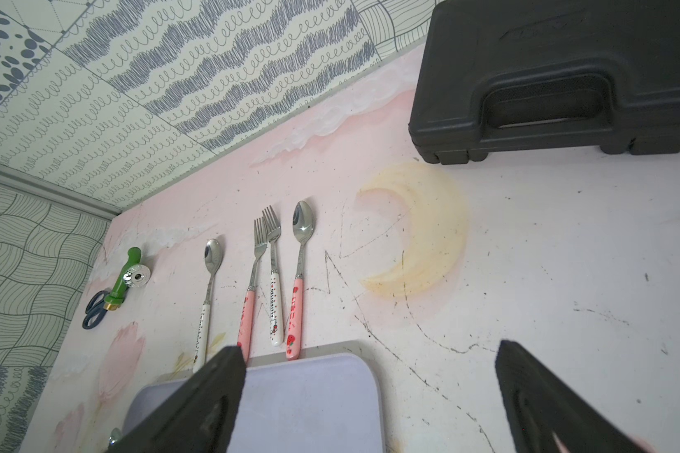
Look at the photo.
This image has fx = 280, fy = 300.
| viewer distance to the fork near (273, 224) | 41.4 centimetres |
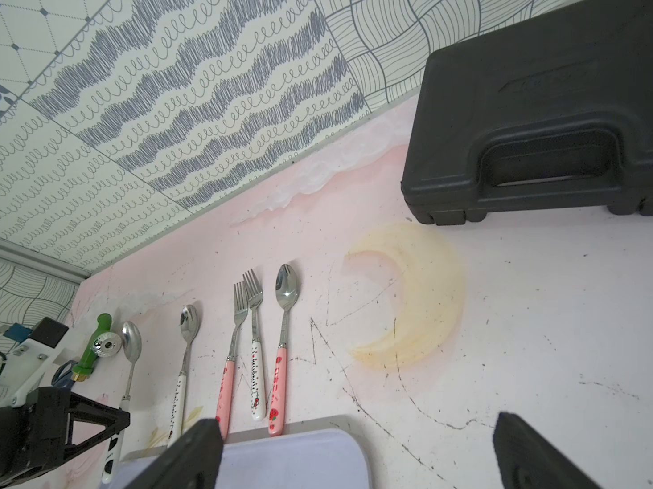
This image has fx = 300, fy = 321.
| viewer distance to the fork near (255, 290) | 41.3 centimetres |
